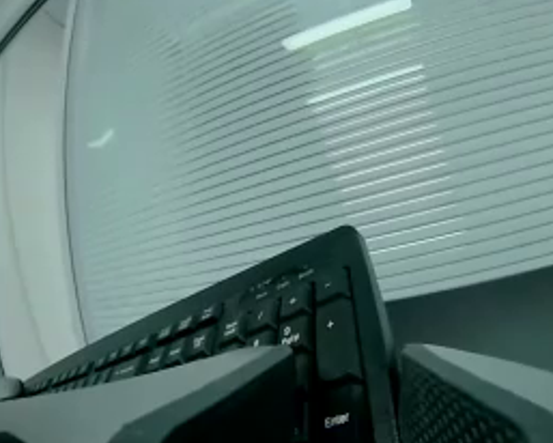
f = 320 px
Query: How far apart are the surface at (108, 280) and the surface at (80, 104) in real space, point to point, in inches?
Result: The distance separating the surface at (108, 280) and the surface at (80, 104) is roughly 19.3 in.
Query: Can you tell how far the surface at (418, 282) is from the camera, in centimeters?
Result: The camera is separated from the surface at (418, 282) by 43.7 cm.
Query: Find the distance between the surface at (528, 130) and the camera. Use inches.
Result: In this image, the depth of the surface at (528, 130) is roughly 13.9 in.
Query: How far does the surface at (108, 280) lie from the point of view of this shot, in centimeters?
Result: The depth of the surface at (108, 280) is 76.8 cm.
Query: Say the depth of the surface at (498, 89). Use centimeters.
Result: In camera coordinates, the surface at (498, 89) has a depth of 37.2 cm.
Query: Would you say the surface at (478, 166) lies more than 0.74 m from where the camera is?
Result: No
